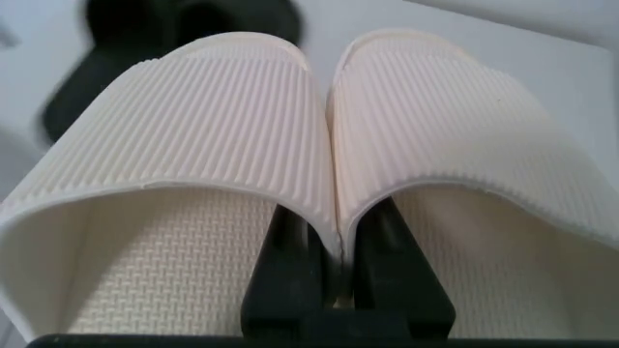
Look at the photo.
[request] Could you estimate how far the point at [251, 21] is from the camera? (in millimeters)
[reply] Looks like 380 millimeters.
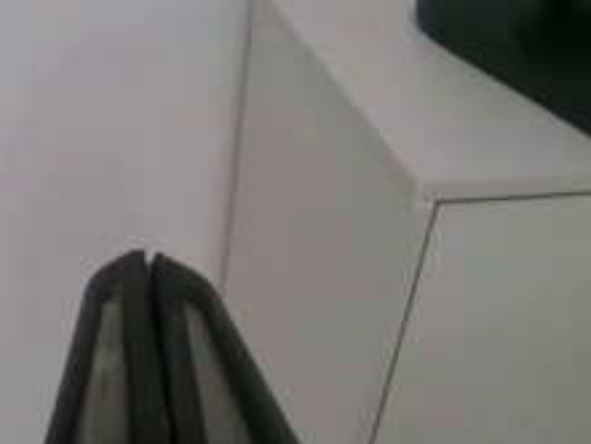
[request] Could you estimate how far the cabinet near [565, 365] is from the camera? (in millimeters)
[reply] Looks like 450 millimeters.
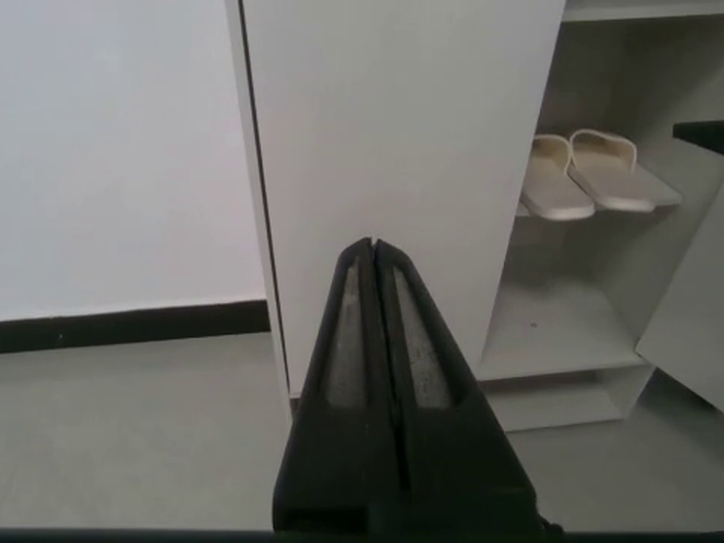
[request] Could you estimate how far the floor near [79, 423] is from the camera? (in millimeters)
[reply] Looks like 724 millimeters.
